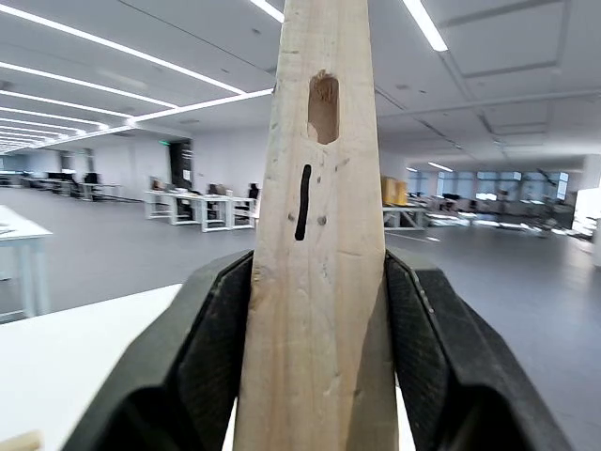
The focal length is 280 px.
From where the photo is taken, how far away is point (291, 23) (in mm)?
108

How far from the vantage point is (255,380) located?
78mm

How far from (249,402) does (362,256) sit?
5.2 centimetres

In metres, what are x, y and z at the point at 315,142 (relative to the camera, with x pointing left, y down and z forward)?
(-0.001, -0.035, 0.102)

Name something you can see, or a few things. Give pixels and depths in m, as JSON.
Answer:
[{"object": "held leg", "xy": [319, 235], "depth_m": 0.090}]

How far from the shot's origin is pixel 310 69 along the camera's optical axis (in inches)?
4.03

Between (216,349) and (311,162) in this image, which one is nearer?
(216,349)

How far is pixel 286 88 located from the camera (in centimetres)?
10.1

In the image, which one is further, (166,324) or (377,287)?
(377,287)

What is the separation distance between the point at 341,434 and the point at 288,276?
44mm

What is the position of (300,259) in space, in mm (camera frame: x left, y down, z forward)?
(4, 6, 88)

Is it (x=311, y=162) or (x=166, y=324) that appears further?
(x=311, y=162)

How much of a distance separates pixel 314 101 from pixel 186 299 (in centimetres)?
8.1

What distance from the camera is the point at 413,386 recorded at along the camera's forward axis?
0.069 metres

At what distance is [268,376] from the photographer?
0.078 metres

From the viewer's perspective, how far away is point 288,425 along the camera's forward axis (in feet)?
0.247

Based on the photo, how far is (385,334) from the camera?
8.3cm
